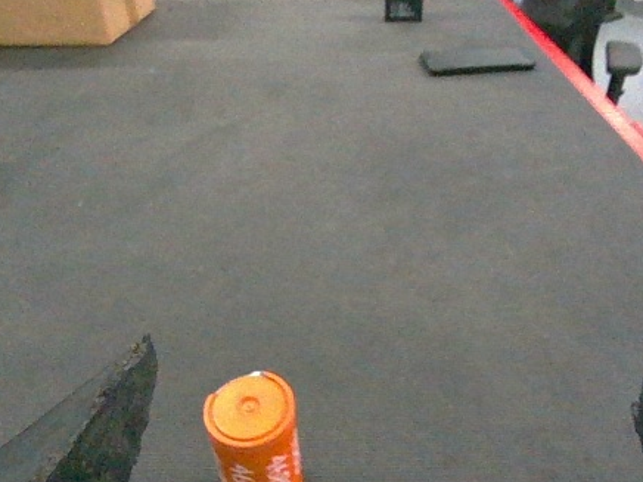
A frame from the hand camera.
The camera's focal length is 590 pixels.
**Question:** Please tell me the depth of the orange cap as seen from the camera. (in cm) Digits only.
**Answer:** 28.1

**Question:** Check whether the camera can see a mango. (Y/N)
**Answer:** N.

